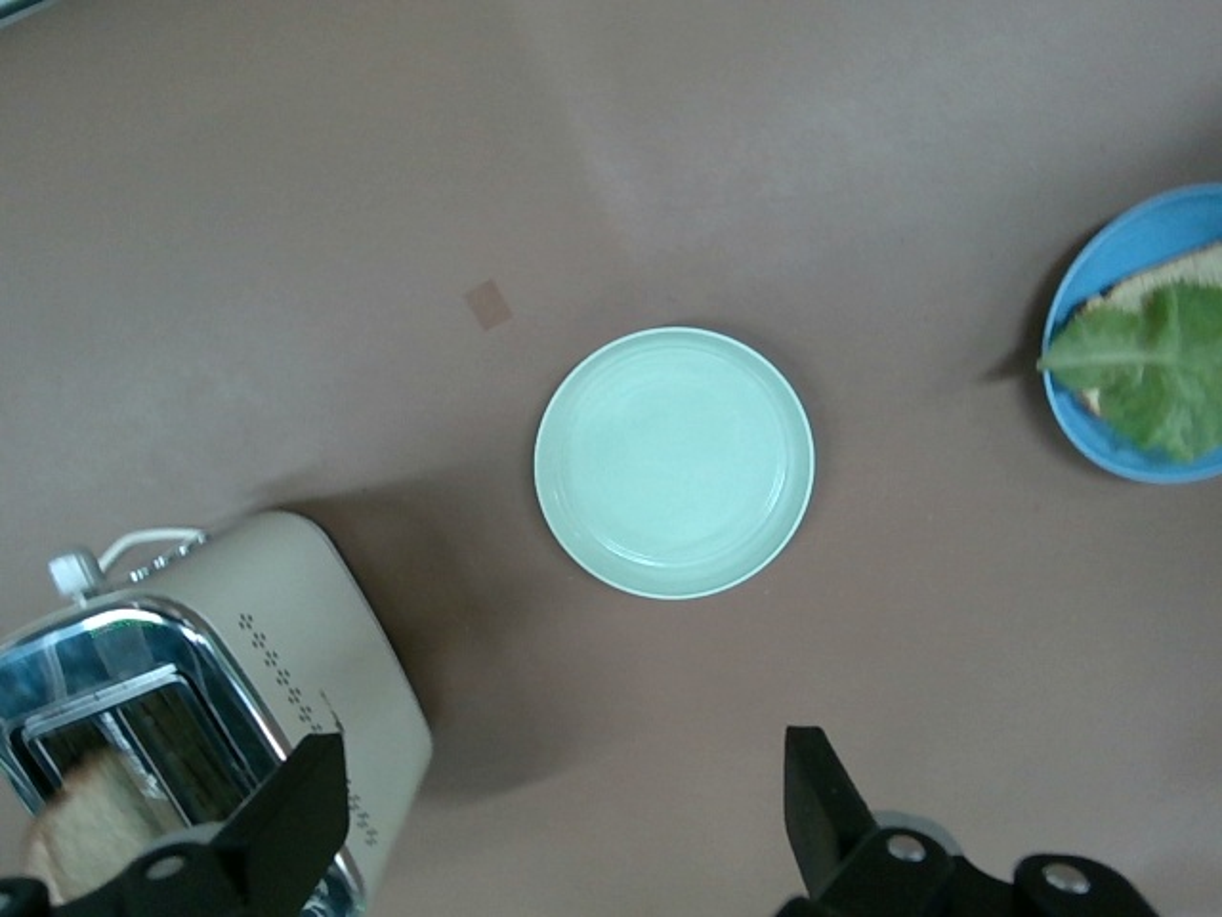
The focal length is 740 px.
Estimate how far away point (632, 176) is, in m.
0.504
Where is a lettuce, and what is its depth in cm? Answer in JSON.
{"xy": [1152, 362], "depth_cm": 48.7}
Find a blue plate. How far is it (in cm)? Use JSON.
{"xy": [1177, 220], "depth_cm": 49.6}
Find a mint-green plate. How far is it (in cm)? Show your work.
Position in the image: (676, 447)
Edges: (551, 401), (797, 524)
Span in pixels = √((797 - 551)² + (524 - 401)²) = 275 px
Real span ≈ 19.9 cm
Depth = focal length × real span / span in pixels = 740 × 19.9 / 275 = 53.5 cm
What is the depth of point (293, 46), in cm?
49.0
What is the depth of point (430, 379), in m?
0.540
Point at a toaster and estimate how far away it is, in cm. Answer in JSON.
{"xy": [239, 644], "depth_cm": 41.3}
